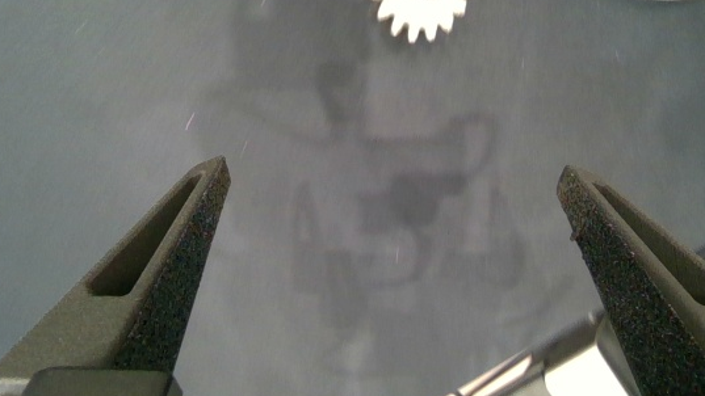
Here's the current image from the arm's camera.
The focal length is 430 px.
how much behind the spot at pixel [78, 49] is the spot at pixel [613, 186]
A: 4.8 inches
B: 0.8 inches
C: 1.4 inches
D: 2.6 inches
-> D: 2.6 inches
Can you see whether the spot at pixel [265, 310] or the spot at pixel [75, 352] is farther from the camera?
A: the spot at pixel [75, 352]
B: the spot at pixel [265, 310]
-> B: the spot at pixel [265, 310]
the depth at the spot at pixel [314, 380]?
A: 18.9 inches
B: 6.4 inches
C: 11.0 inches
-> C: 11.0 inches
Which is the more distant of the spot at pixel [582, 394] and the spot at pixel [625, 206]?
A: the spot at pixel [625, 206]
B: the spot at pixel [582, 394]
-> B: the spot at pixel [582, 394]
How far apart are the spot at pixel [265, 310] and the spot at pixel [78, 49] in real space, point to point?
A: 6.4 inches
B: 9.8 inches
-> A: 6.4 inches
